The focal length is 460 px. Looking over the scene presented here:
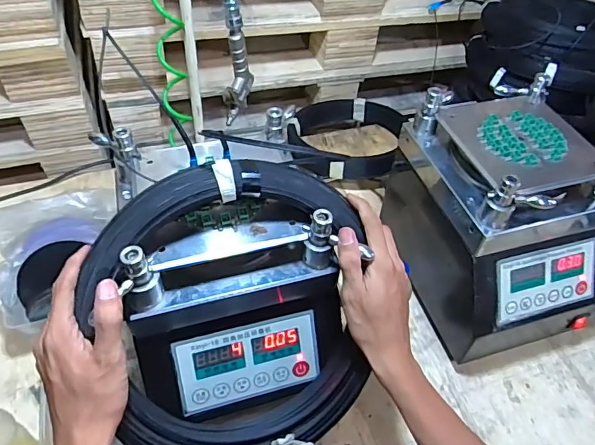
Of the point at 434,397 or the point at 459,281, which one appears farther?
the point at 459,281

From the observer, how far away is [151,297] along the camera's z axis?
444mm

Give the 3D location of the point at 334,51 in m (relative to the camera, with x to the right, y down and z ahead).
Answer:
(0.081, -0.368, 0.971)

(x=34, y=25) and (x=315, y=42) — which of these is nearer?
(x=34, y=25)

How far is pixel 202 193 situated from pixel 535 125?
17.70 inches

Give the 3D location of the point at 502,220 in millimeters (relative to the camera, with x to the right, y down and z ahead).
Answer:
(237, -3, 521)

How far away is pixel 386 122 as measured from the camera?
1032mm

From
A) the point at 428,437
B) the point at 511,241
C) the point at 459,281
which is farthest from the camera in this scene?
the point at 511,241

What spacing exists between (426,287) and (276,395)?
1.035ft

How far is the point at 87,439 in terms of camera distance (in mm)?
376

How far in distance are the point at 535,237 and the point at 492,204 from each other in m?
0.392

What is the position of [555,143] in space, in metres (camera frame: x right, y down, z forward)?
(0.329, -0.101, 0.570)

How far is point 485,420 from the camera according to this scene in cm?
62.4

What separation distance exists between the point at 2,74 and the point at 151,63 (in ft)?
0.852

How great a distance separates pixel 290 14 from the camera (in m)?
0.874

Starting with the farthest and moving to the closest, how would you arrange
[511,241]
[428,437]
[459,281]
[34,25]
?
[511,241] > [34,25] > [459,281] > [428,437]

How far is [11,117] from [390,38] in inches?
35.95

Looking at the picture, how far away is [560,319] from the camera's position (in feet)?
2.276

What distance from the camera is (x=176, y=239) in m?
0.452

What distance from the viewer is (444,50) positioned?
114.7 cm

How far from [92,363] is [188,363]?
0.393 ft

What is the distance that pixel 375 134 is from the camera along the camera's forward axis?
1.020 metres

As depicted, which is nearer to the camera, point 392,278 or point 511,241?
point 392,278
